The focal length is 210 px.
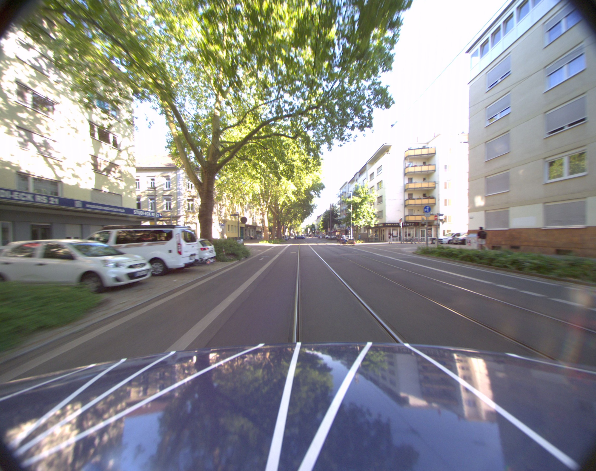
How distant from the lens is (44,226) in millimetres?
13946

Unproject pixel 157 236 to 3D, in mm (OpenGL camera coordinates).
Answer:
(-5660, 44, -8359)

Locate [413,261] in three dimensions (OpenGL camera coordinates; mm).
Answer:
(6938, -1435, -12679)

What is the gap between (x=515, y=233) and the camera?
14524 mm

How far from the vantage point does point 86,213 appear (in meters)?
15.0

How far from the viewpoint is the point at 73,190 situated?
52.0 feet

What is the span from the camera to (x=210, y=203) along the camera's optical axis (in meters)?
14.2

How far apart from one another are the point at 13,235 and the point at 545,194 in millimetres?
32037

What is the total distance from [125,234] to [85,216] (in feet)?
38.3

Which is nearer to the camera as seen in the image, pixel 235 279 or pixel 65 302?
pixel 65 302

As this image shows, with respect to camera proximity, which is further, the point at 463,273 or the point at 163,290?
the point at 463,273

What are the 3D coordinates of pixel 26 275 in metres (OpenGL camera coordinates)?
(-7.29, -1.01, -5.60)

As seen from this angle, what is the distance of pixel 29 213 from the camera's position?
41.9 ft

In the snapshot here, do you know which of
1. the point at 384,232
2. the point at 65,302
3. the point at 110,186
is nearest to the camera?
the point at 65,302

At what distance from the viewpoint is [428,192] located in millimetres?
36364

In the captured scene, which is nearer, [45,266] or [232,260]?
[45,266]

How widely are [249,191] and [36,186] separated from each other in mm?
20427

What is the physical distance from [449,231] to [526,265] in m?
30.7

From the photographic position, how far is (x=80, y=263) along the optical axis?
5.72m

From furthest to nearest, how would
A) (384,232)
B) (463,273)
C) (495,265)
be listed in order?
(384,232) > (495,265) > (463,273)

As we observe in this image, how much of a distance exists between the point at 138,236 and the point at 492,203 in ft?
75.5

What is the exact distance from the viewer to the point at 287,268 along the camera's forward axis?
408 inches

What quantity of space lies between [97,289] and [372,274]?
9002mm
